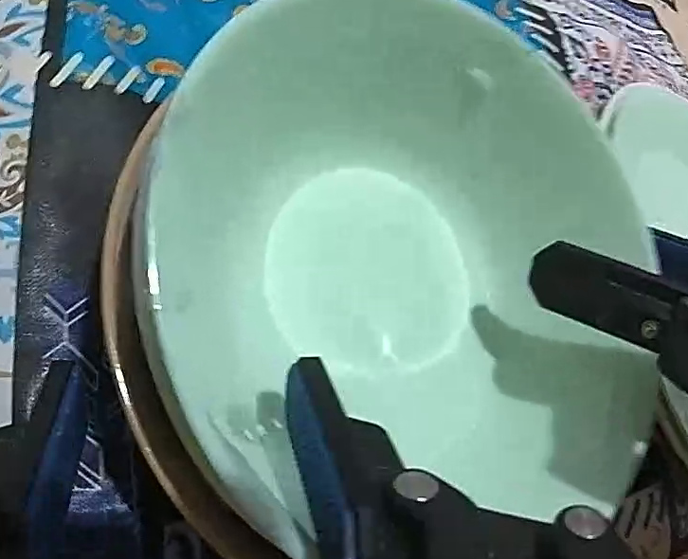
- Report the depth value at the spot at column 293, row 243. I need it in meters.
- approximately 0.148 meters
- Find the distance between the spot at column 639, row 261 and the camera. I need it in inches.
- approximately 6.1 inches
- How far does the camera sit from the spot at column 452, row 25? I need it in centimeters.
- approximately 14.4 centimeters
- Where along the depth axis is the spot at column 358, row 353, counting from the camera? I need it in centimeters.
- approximately 15.0 centimeters
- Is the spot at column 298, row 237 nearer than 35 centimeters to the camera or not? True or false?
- true
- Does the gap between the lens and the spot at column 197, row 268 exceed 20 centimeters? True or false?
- false
